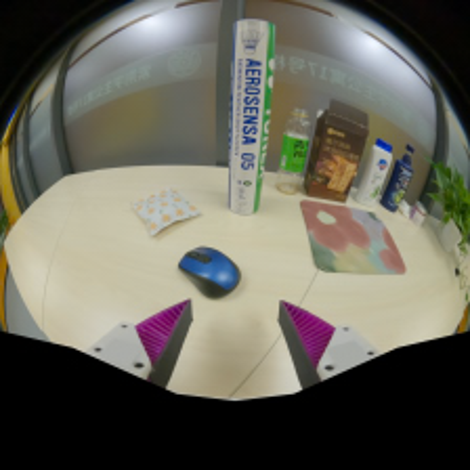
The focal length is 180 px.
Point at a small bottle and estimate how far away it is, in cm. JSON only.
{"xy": [296, 139], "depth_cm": 33.6}
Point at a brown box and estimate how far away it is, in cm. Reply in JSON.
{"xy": [340, 133], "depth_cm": 30.3}
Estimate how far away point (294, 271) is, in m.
0.275
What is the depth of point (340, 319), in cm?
21.2
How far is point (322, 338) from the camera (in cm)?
9.0
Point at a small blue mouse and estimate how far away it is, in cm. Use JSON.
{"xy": [208, 269], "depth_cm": 23.5}
